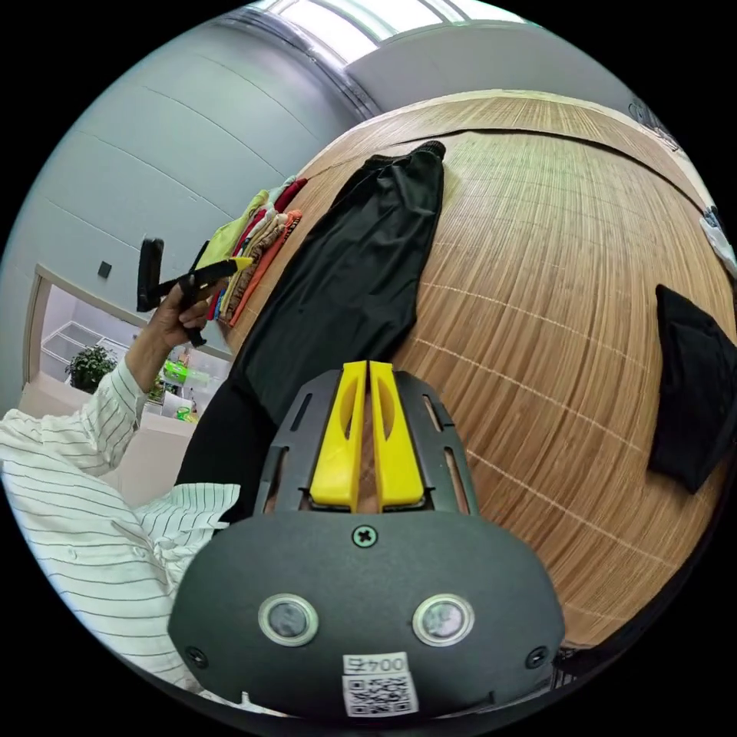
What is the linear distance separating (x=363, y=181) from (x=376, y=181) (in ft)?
0.101

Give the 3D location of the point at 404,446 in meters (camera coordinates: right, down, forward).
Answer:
(0.012, 0.026, 0.074)

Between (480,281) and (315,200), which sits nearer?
(480,281)

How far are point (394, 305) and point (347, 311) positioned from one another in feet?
0.243

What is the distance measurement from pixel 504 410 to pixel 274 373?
1.062ft

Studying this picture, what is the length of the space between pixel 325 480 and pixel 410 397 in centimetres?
5.0

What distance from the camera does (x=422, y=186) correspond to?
0.262 m

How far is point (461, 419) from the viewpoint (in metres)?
0.173

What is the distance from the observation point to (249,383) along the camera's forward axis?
0.375 meters

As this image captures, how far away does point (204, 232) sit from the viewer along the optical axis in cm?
106.1

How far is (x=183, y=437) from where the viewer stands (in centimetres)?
156.0

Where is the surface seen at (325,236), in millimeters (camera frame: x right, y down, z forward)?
(-92, -280, 378)

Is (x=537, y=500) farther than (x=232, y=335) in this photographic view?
No

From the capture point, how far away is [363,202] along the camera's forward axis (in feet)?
1.153

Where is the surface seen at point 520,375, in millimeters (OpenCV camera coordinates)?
(127, 1, 156)

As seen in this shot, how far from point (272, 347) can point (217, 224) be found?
1585 millimetres

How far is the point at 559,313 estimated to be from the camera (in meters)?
0.147

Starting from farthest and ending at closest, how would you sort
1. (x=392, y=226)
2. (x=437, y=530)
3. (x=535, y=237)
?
1. (x=392, y=226)
2. (x=535, y=237)
3. (x=437, y=530)

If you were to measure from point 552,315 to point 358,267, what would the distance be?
0.254 meters

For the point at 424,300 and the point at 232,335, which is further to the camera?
the point at 232,335

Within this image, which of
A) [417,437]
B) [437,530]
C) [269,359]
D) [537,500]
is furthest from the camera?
[269,359]

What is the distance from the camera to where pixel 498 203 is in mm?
207

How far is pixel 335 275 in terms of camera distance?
0.318m
